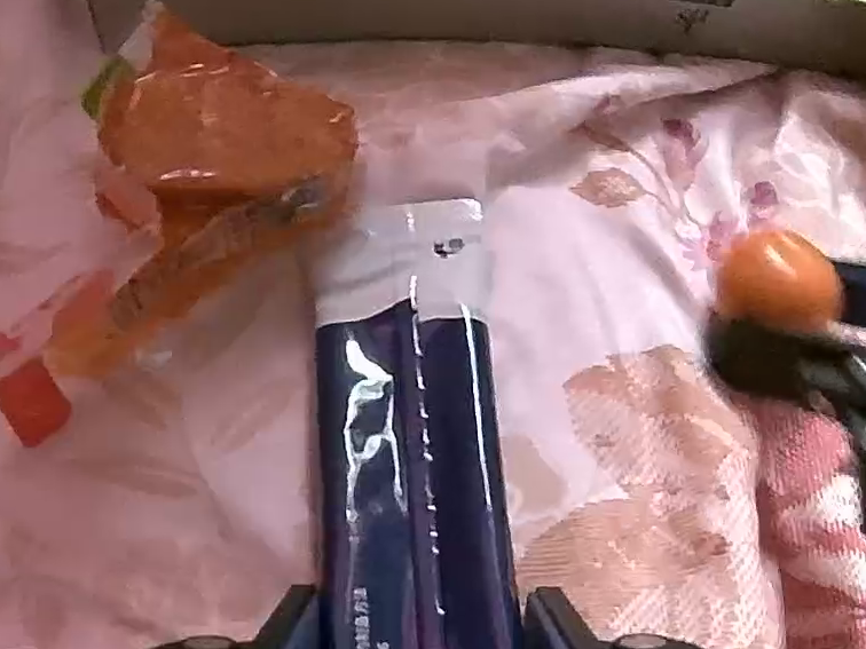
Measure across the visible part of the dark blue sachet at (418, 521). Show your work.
Real span ~ 3.4 cm
Endpoints: (321, 530), (507, 514)
Apparent span = sqrt((507 - 321)**2 + (530 - 514)**2) = 187 px
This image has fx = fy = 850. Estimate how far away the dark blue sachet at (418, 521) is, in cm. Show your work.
Distance from the camera = focal length * real span / apparent span = 850 * 3.4 / 187 = 15.5 cm
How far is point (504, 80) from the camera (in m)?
0.24
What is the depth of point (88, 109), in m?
0.20
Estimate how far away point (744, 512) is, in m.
0.18
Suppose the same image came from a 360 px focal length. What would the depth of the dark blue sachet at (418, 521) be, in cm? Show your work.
Distance from the camera = focal length * real span / apparent span = 360 * 3.4 / 187 = 6.5 cm
